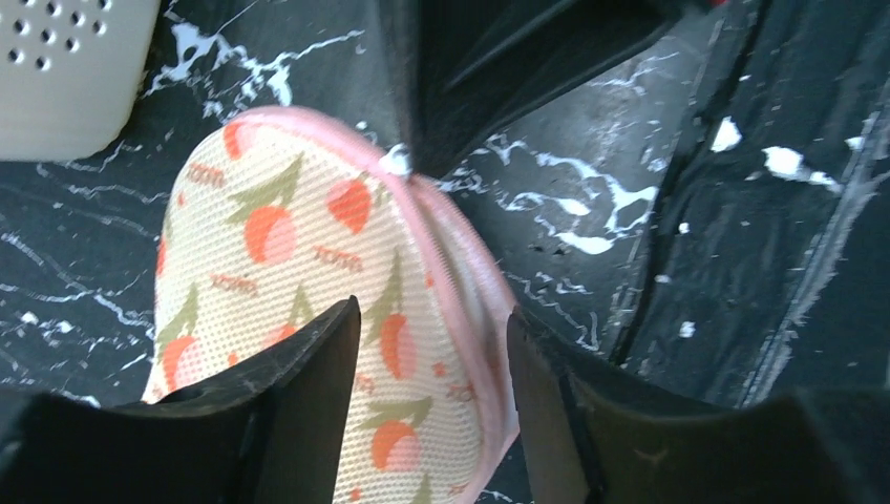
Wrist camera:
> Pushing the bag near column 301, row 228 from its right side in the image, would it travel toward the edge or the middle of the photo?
the edge
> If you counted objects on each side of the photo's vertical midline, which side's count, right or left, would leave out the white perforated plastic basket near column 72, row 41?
right
